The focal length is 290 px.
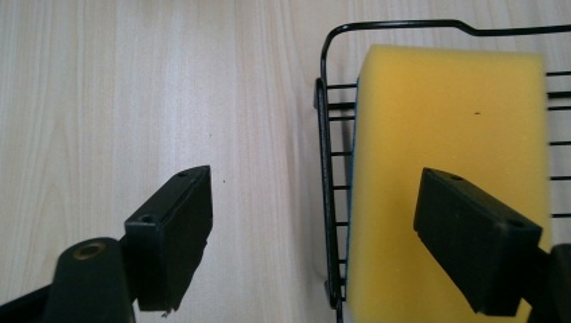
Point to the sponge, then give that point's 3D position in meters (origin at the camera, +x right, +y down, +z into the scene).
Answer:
[445, 115], at (0.065, -0.019, 0.118)

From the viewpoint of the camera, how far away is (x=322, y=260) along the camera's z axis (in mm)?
174

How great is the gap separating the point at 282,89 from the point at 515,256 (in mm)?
153

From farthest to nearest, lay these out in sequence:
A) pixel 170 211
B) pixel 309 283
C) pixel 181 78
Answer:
pixel 181 78 > pixel 309 283 > pixel 170 211

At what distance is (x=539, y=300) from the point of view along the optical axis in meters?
0.061

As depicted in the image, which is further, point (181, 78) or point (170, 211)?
point (181, 78)

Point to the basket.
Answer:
(326, 202)

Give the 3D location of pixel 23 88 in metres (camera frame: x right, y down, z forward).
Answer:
(-0.178, -0.050, 0.198)

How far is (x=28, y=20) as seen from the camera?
205 mm

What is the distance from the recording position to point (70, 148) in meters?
0.190

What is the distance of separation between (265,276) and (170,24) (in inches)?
7.01

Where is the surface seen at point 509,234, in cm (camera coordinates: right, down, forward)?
(4.8, 1.6, 6.2)

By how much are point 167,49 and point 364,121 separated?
14.8cm

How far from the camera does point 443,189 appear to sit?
8.2cm

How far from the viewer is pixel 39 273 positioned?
18.0cm

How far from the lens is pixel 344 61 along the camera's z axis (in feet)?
0.625

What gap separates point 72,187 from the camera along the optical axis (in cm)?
18.7

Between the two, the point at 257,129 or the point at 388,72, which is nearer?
the point at 388,72

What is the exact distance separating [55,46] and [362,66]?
0.689 ft
